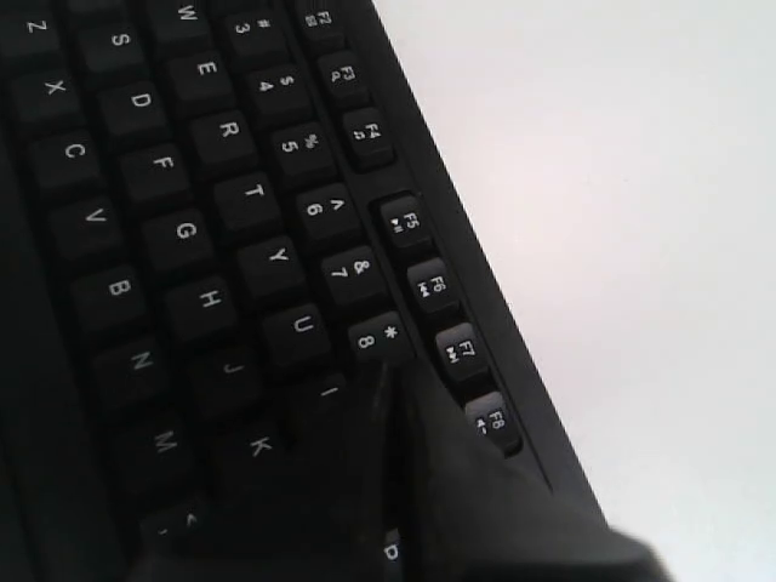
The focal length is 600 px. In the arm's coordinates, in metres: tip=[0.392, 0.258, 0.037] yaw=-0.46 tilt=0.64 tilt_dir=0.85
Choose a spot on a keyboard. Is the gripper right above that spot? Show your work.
Keyboard: pixel (235, 224)
Spot straight below the gripper: (370, 431)
Error right in the image: about -0.036 m
Error up in the image: about 0.050 m
Image right, in the arm's axes = (cos(yaw), sin(yaw)) = (cos(-0.46), sin(-0.46)) = (0.896, -0.444)
Image up, in the arm's axes = (-sin(yaw), cos(yaw)) = (0.444, 0.896)
Move = error right * image right + error up * image up = -0.036 * (0.896, -0.444) + 0.050 * (0.444, 0.896) = (-0.010, 0.061) m
Target = tip + move = (0.392, 0.258) + (-0.010, 0.061) = (0.382, 0.319) m
Distance to move = sqrt((-0.010)^2 + 0.061^2) = 0.062 m
Lined up (within 0.02 m)? 0.062 >= 0.02, so no
